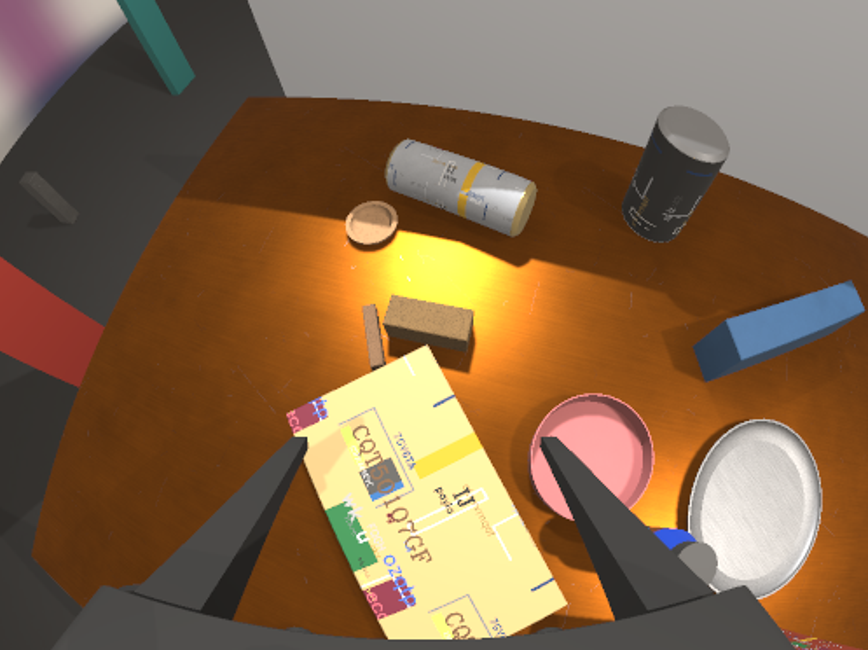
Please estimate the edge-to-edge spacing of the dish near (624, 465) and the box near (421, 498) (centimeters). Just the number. 2.2
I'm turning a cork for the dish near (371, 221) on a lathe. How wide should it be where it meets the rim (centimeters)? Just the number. 4.1
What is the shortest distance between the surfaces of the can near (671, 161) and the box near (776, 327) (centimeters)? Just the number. 10.4
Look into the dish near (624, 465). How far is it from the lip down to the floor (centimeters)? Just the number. 1.7
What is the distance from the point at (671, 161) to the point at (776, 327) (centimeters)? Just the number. 15.8
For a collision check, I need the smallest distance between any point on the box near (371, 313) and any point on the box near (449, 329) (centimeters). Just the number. 0.5
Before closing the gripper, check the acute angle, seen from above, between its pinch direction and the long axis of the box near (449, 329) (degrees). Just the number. 15
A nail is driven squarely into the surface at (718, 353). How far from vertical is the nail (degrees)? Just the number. 90
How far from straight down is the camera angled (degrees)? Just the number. 23
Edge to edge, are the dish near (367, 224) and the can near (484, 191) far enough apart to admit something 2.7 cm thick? No
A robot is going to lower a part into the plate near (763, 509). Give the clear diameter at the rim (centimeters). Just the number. 15.2
